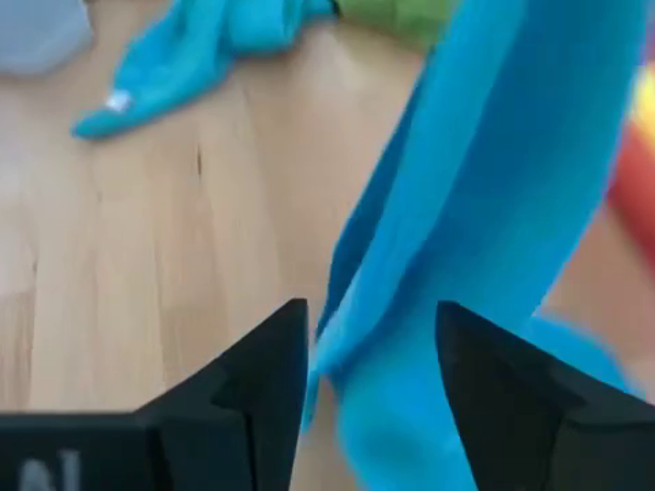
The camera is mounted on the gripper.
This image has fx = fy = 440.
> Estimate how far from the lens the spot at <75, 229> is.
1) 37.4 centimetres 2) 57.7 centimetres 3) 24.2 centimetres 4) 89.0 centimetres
1)
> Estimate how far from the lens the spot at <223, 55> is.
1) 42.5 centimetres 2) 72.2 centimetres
1)
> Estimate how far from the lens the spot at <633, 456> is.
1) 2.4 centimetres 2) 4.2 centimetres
2)
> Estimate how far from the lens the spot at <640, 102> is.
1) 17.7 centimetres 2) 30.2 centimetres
2)
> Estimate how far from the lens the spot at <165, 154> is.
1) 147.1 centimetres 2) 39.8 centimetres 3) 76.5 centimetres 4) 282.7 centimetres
2)
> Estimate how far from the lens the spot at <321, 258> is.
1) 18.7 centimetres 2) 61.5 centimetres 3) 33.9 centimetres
3)
